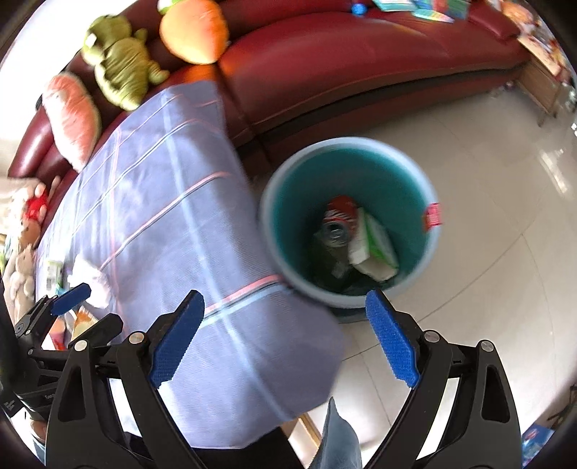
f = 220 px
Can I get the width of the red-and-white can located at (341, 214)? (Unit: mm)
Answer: 59
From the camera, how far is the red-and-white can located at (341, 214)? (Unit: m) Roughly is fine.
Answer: 0.37
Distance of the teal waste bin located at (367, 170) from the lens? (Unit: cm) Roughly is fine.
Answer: 33
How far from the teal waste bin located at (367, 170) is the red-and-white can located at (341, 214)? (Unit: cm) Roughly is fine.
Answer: 9
